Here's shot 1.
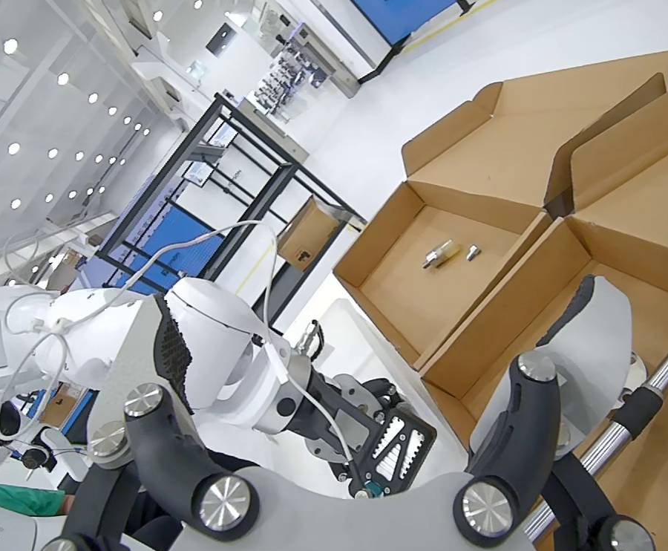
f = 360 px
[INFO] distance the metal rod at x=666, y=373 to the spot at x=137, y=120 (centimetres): 597.6
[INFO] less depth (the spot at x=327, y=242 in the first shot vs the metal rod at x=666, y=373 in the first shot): metal rod at x=666, y=373 in the first shot
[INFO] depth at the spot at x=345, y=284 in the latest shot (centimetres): 62.7
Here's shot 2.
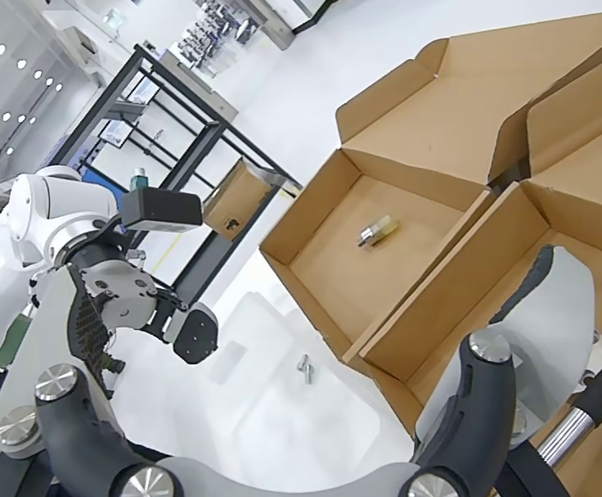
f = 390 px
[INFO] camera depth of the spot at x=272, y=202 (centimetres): 153.1
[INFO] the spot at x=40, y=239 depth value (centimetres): 40.6
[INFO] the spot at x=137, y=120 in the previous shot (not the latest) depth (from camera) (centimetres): 494.7
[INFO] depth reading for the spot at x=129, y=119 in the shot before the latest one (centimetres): 490.0
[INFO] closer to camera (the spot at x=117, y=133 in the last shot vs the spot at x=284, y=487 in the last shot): spot at x=284, y=487 in the last shot
